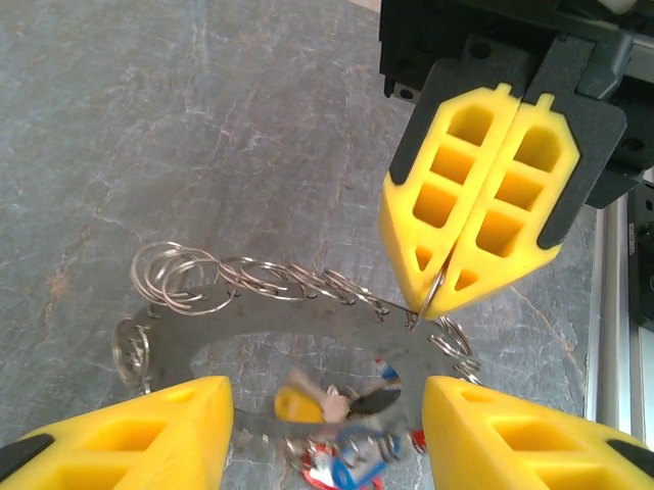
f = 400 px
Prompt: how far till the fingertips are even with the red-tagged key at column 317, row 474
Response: Approx. 7.6 cm

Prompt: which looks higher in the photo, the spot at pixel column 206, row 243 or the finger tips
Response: The spot at pixel column 206, row 243

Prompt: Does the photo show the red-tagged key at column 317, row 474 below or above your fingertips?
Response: Below

